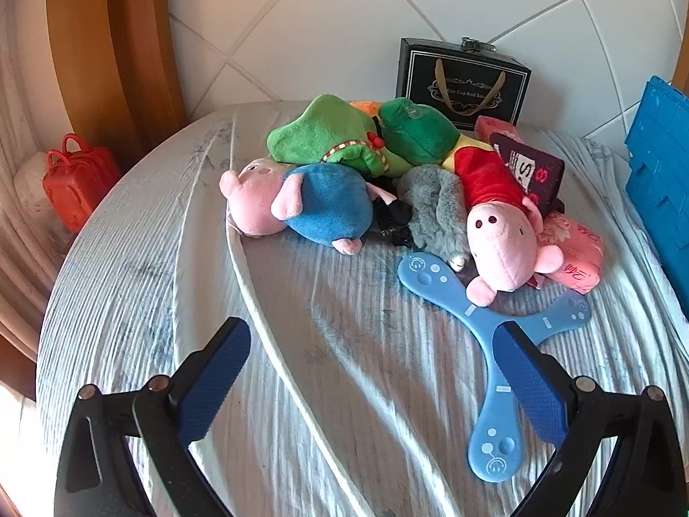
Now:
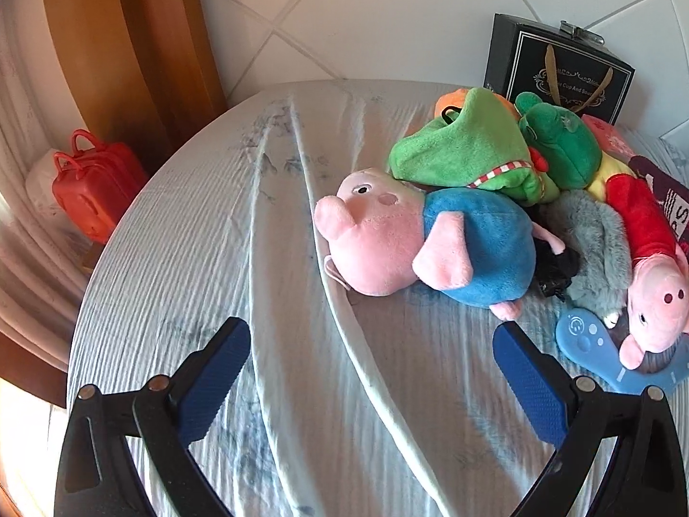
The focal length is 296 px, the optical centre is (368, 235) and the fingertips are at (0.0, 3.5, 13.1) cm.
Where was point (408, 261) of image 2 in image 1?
[269, 206]
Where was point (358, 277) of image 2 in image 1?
[241, 220]
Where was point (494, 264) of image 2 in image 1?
[324, 205]
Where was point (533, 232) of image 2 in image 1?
[367, 190]
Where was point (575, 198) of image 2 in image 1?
[418, 168]
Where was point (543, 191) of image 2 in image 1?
[386, 164]
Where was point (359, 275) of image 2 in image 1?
[242, 219]
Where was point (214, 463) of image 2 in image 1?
[137, 352]
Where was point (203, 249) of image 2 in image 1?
[157, 217]
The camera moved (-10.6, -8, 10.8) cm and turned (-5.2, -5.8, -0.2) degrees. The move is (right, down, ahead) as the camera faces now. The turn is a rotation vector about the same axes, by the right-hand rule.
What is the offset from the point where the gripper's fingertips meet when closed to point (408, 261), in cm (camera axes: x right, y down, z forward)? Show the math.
In image 1: (269, 206)
Lens distortion: small
Without the rotation = (269, 206) rotated by (5.2, 5.8, 0.2) degrees = (300, 179)
Disparity in x = 300 - 408 = -108 px
Pixels from centre = 300 - 368 = -68 px
Depth = (focal length * move right - pixels from centre * move ahead) / disparity = (296 * (-10.6) - (-68) * 10.8) / (-108) = (-3137.6 - (-734.4)) / (-108) = -2403.2 / (-108) = 22.3 cm
Right of the camera = (x - centre x) * depth / focal length = (408 - 368) * 22.3 / 296 = 3.0 cm
Down from the camera = (y - centre y) * depth / focal length = (261 - 235) * 22.3 / 296 = 2.0 cm
Offset = (right, down, depth) - fingertips = (3.0, 2.0, 22.3) - (0.0, 3.5, 13.1) = (3.0, -1.5, 9.2) cm
Between the fingers? no
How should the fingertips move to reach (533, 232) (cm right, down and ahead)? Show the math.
In image 1: (367, 190)
Lens distortion: too large to triangulate
Estimated depth: about 22.5 cm
Right of the camera: about 14.1 cm
Down from the camera: about -0.2 cm
Offset = (right, down, depth) - fingertips = (14.1, -0.2, 22.5) - (0.0, 3.5, 13.1) = (14.1, -3.7, 9.4) cm
Between the fingers? no
